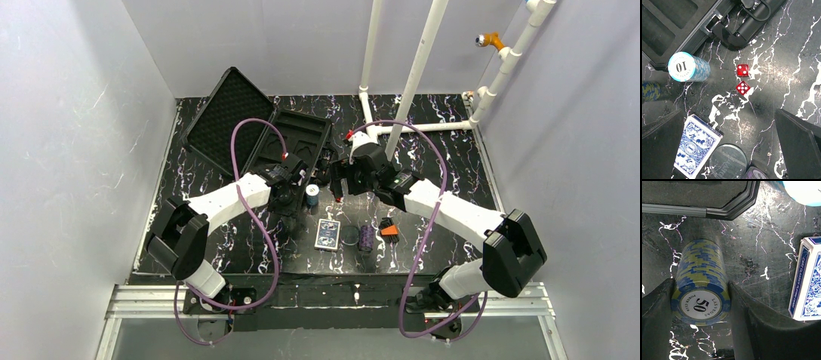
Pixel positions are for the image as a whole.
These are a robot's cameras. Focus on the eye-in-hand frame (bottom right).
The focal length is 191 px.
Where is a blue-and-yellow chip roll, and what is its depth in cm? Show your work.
Position in the image: (701, 282)
Edge pixels: (674, 286), (727, 278)
Span in pixels = √((727 − 674)² + (286 − 278)²) = 54 px
True span ≈ 3.6 cm
Depth = focal length × true span ÷ span in pixels = 191 × 3.6 ÷ 54 = 12.7 cm
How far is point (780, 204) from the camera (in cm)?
15.7
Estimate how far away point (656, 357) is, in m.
0.091
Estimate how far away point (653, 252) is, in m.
0.180
